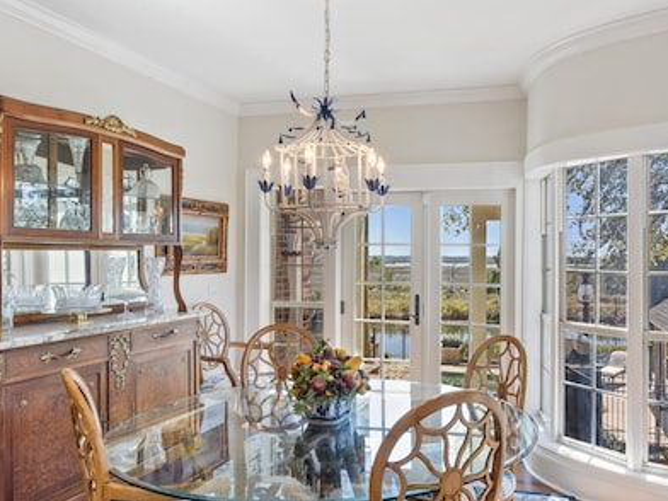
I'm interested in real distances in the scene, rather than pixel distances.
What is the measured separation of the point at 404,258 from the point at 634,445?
2.19 m

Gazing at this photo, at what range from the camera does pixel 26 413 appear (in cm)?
267

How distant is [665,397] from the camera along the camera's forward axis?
2.91m

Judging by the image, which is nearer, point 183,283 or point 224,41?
point 224,41

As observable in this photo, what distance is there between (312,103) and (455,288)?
1.88 metres

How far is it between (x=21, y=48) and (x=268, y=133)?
6.77 ft

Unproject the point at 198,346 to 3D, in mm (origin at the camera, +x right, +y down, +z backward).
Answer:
(-874, 639, -3884)

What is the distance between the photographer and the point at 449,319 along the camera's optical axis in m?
4.38

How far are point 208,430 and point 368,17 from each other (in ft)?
7.29

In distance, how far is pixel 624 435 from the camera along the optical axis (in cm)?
309

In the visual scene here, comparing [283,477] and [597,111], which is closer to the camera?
[283,477]

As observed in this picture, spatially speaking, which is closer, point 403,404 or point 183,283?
point 403,404

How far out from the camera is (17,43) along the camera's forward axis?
10.5 feet

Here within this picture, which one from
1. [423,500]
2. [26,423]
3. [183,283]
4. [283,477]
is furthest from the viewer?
[183,283]

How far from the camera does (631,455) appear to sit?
3.00 metres

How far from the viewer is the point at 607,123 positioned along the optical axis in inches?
121

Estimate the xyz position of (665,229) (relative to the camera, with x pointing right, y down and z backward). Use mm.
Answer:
(1817, -119, -2905)

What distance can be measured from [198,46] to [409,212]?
1927 mm

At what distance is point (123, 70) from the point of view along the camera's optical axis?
3903 mm

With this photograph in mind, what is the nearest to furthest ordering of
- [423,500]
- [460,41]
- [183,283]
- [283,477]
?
[283,477], [423,500], [460,41], [183,283]

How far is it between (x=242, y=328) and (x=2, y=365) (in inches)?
100

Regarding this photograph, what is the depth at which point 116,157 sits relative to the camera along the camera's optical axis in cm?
334

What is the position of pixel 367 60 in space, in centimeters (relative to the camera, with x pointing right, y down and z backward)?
(23, -126, -379)
